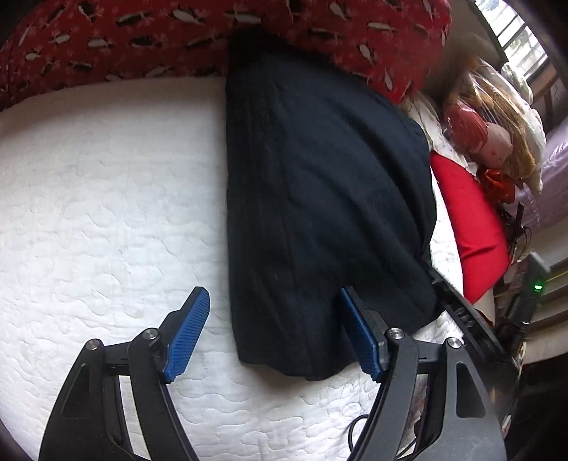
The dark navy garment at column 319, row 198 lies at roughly 0.118 m from the camera.
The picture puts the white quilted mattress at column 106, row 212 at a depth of 0.121 m.
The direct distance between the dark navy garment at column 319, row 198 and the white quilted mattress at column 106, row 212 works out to 0.144 m.
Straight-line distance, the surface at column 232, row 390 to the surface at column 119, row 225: 0.136 m.
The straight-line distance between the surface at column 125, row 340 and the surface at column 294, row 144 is 0.162 m.
